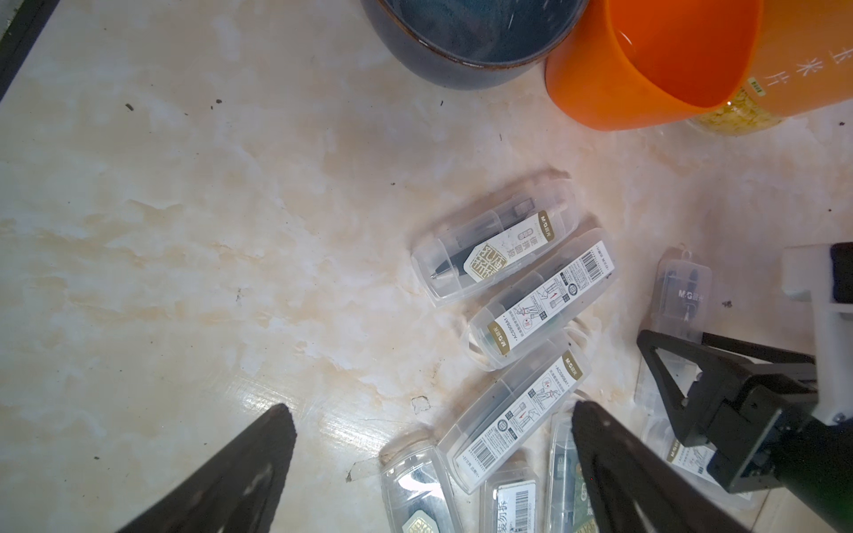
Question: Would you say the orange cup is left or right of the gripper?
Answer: Right.

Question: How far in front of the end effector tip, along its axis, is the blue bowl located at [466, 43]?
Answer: About 18.7 centimeters along the axis.

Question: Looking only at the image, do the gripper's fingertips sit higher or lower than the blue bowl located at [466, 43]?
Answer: The gripper's fingertips are lower in the image.

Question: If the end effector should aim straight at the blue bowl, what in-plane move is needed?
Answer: Jog 2.6 centimeters to the right and 11.8 centimeters up.

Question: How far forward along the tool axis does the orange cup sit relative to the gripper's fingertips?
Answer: Approx. 12.8 centimeters.

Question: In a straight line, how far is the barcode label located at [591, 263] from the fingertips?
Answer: Something like 18.4 centimeters.

